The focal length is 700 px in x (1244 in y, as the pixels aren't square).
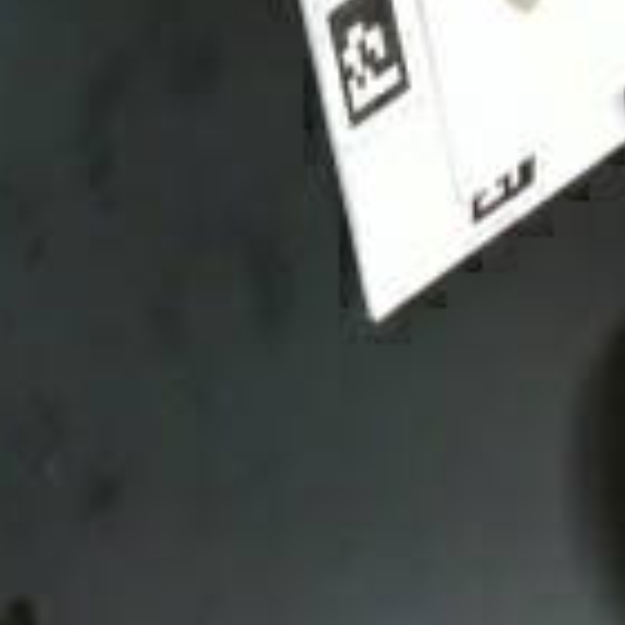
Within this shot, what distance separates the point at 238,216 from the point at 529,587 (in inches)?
4.51

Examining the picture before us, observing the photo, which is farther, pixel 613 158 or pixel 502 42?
pixel 613 158

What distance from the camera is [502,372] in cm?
22.4

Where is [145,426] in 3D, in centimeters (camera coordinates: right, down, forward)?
(-5.0, 1.9, 21.0)

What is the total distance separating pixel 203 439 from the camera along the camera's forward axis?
213 mm

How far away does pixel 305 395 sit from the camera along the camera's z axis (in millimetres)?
216

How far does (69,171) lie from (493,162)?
121mm

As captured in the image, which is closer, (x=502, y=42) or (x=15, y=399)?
(x=502, y=42)

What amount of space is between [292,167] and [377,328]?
0.038 m

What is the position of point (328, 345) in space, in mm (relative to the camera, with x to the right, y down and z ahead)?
(5, 6, 217)

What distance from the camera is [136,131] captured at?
20.7cm

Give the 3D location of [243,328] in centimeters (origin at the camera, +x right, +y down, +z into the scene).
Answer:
(-2.1, 0.3, 21.3)

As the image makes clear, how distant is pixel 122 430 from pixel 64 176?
45 mm

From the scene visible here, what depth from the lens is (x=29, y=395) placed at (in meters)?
0.206

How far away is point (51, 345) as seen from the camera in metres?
0.206

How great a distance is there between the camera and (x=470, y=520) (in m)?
0.225

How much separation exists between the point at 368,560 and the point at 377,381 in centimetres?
3.2

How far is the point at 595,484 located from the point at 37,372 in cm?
17.5

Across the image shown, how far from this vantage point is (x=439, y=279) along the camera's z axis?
22.0cm

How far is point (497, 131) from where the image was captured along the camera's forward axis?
6.10 inches

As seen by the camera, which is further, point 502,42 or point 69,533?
point 69,533
